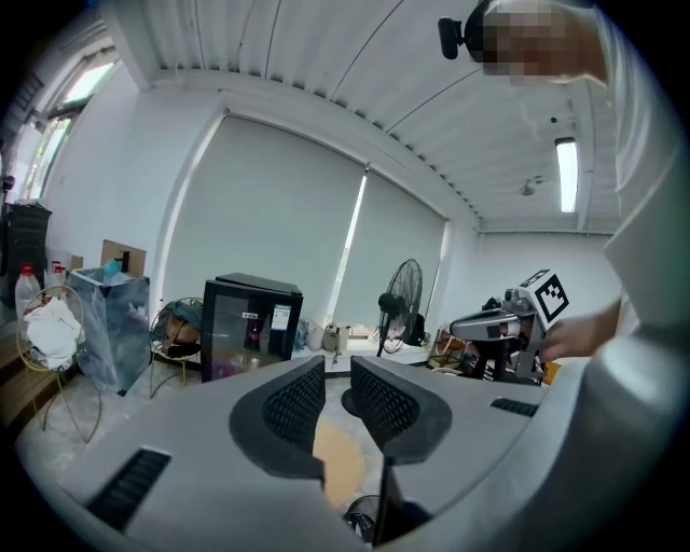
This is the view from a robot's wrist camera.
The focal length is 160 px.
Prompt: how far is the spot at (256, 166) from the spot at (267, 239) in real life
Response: The distance is about 74.3 cm.

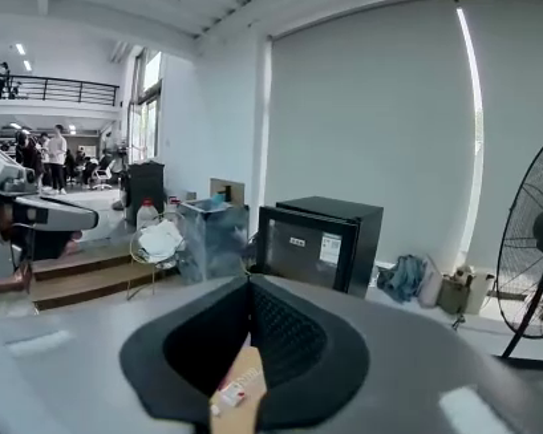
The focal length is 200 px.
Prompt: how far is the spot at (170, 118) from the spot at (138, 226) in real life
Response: The distance is about 186.8 cm.

